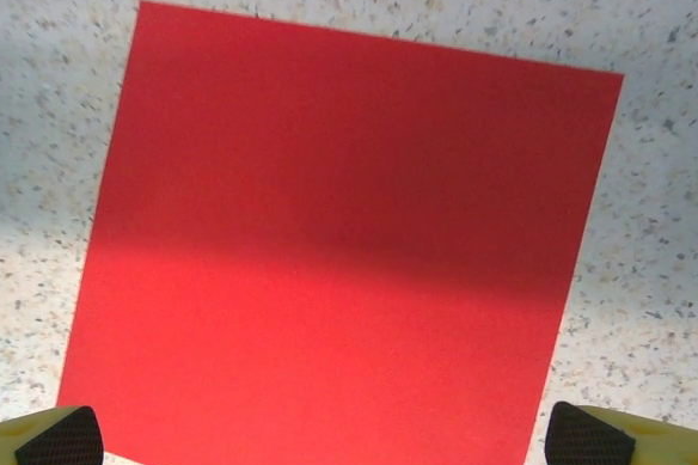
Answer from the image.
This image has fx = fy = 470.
The estimated depth of the red sheet @ [341, 216] from the camera is 7 inches.
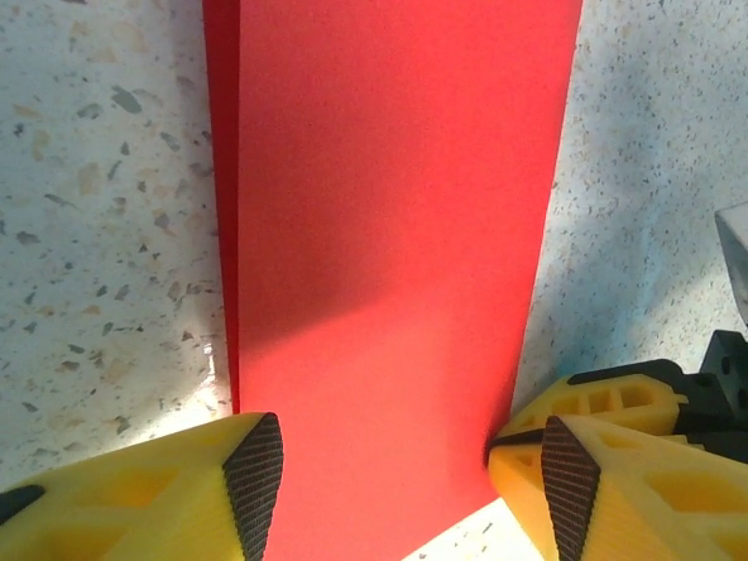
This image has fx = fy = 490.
The estimated depth of the red sheet @ [402, 77] from the camera is 4 inches.
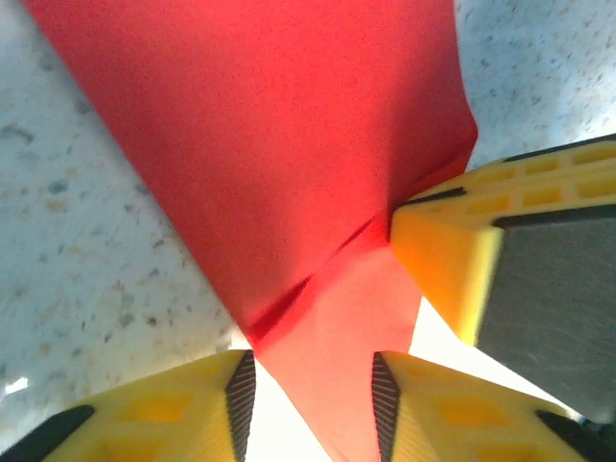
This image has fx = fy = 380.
The estimated depth of the red sheet @ [276, 122] from the camera is 4 inches.
